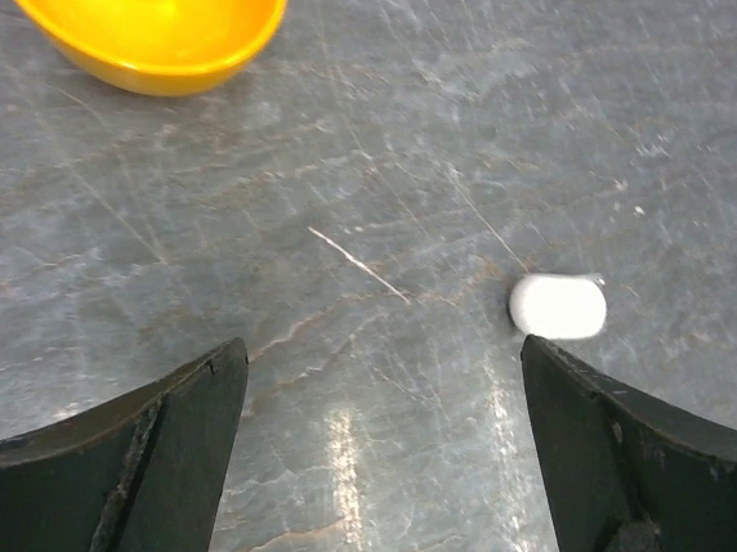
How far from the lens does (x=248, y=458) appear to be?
0.782 feet

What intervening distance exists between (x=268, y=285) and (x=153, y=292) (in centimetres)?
5.3

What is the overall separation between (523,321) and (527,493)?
10.1 cm

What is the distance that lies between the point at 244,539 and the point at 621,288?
28.7 centimetres

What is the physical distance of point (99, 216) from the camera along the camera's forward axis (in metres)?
0.237

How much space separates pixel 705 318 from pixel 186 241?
0.374 m

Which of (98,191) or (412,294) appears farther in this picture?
(412,294)

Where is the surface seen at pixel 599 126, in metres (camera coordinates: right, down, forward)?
(0.174, -0.113, 0.374)

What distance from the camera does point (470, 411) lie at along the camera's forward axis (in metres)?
0.286

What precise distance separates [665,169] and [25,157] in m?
0.424

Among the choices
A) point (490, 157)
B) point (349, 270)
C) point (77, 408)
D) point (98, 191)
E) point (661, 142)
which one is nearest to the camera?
point (77, 408)

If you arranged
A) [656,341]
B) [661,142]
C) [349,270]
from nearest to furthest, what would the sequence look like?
[349,270]
[656,341]
[661,142]

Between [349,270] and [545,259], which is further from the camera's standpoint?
[545,259]

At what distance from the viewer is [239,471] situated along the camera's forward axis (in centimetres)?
23.6

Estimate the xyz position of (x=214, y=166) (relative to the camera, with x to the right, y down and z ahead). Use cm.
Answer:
(-7.8, -5.6, 26.1)

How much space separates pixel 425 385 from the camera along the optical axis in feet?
0.915

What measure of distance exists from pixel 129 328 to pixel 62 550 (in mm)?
178

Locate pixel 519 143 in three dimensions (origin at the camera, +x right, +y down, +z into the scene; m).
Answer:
(0.103, -0.090, 0.340)

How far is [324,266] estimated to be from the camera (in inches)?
10.70

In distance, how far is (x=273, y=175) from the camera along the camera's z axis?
27.2 centimetres

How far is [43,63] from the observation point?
242 millimetres

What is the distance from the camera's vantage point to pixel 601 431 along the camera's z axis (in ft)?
0.302
